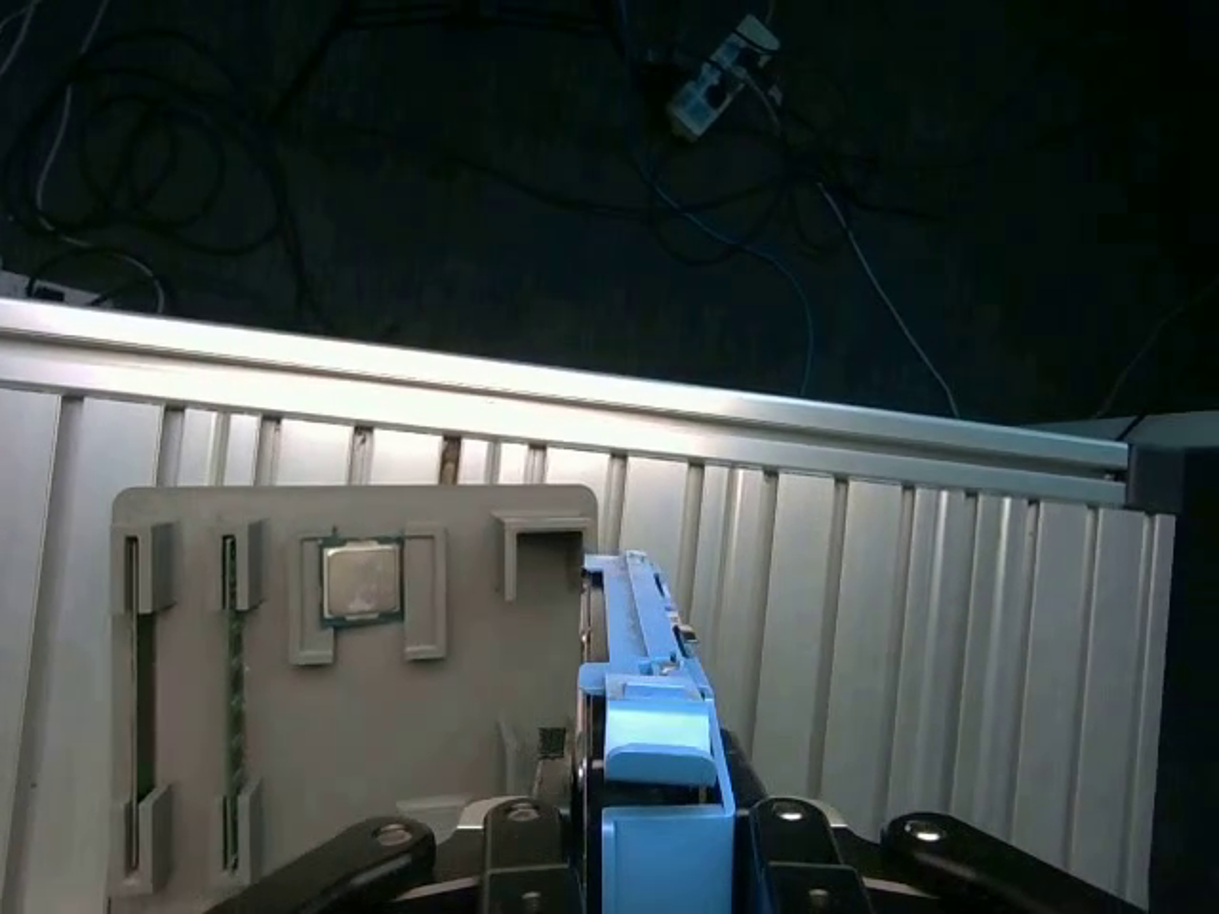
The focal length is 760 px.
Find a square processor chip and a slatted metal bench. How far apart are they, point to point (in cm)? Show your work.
Square processor chip: at (357, 583), depth ≈ 32.4 cm
Slatted metal bench: at (915, 629), depth ≈ 40.0 cm
Offset across the image ≈ 27.4 cm
Depth offset = 40.0 − 32.4 = 7.6 cm
Total distance = √(offset across the image² + depth offset²) = √(27.4² + 7.6²) = 28.4 cm
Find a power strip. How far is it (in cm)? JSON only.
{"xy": [720, 79], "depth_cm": 125.8}
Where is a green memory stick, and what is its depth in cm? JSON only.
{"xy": [235, 659], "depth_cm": 31.9}
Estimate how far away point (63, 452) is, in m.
0.32
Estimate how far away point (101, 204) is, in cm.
106.3
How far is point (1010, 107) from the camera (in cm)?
139.3
